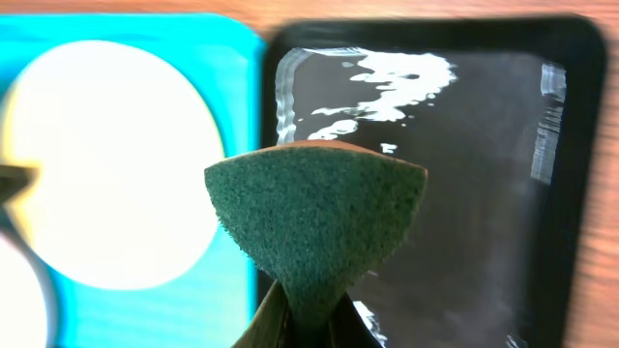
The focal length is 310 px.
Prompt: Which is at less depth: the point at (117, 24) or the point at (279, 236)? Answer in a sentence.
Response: Of the two, the point at (117, 24) and the point at (279, 236), the one nearest the camera is the point at (279, 236).

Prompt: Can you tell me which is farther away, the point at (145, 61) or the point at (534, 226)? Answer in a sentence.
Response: Ranking the point at (145, 61) and the point at (534, 226) by depth, the farther comes out as the point at (145, 61).

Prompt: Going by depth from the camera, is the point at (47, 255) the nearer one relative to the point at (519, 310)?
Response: no

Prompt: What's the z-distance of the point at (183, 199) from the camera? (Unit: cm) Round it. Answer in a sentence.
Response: Judging by eye, the point at (183, 199) is 25 cm from the camera.

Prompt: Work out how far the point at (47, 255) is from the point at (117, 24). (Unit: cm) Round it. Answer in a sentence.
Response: Measured point to point, the point at (47, 255) and the point at (117, 24) are 21 cm apart.

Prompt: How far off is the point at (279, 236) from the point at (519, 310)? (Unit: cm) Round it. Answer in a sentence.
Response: The straight-line distance between the point at (519, 310) and the point at (279, 236) is 22 cm.

